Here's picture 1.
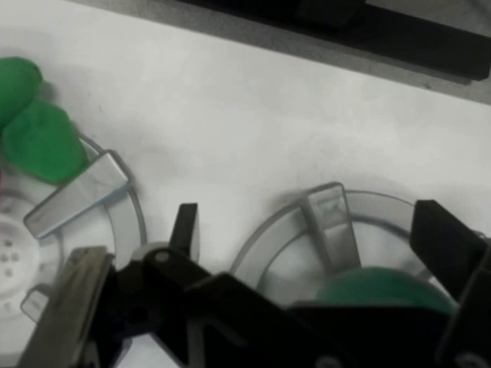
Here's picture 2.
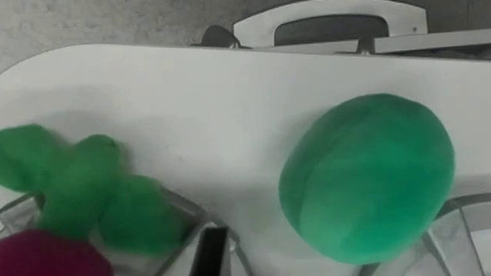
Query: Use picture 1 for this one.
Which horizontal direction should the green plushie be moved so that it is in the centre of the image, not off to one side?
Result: right
